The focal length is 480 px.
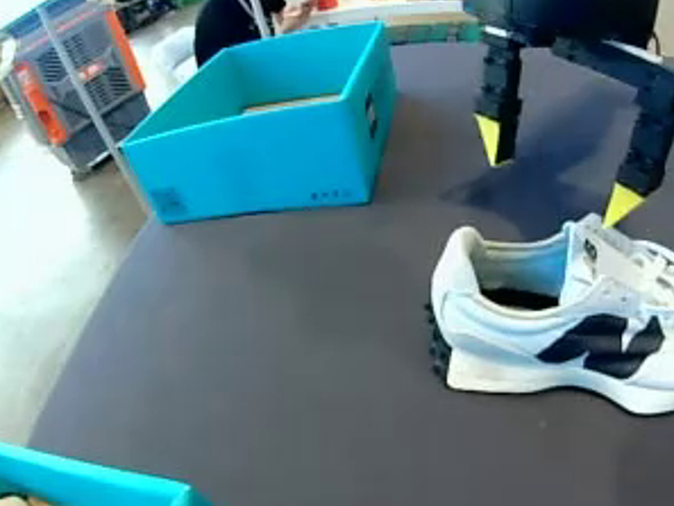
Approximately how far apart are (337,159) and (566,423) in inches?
14.49

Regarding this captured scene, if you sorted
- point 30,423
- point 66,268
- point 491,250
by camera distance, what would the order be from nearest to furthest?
1. point 491,250
2. point 30,423
3. point 66,268

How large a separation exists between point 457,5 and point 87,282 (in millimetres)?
2022

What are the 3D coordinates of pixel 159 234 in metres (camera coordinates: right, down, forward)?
(-0.247, -0.034, 0.648)

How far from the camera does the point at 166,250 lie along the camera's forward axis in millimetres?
612

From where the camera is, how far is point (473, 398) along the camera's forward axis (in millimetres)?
355

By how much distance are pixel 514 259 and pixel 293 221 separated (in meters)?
0.305

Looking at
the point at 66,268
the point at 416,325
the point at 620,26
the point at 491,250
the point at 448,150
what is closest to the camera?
the point at 620,26

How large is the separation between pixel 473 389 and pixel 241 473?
0.198 meters

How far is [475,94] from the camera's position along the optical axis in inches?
30.68

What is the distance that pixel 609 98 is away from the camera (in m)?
0.715

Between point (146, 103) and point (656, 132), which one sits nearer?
point (656, 132)

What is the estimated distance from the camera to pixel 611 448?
294 mm

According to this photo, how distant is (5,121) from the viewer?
5775 millimetres

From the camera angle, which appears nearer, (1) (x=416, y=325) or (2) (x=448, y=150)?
(1) (x=416, y=325)

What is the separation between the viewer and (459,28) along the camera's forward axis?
1.878 meters

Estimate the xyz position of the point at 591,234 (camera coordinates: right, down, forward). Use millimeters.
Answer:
(179, -21, 310)

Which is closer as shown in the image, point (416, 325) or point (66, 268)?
point (416, 325)

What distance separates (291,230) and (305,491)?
0.324 metres

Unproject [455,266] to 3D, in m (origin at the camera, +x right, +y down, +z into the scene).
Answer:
(0.079, 0.008, 0.316)

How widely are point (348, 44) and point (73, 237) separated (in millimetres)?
2316

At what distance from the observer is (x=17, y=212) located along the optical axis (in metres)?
3.175

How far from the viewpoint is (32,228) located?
283.3 centimetres
